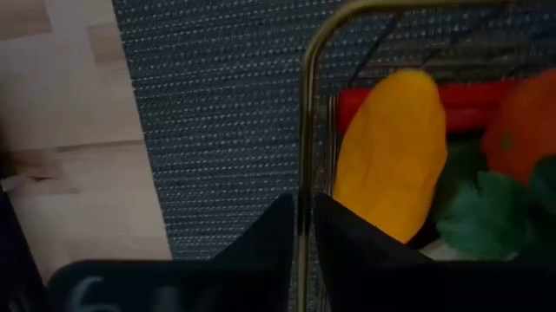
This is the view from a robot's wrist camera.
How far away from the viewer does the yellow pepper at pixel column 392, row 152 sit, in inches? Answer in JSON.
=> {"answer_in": 4.5}
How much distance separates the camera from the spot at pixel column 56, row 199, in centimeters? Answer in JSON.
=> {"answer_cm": 27.1}
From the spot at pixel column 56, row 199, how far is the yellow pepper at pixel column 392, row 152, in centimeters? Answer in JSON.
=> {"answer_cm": 31.0}
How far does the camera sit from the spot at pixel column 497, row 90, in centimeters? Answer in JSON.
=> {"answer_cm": 12.7}
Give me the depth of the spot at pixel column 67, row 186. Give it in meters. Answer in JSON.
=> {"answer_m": 0.265}
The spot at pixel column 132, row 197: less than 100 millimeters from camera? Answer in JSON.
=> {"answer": false}
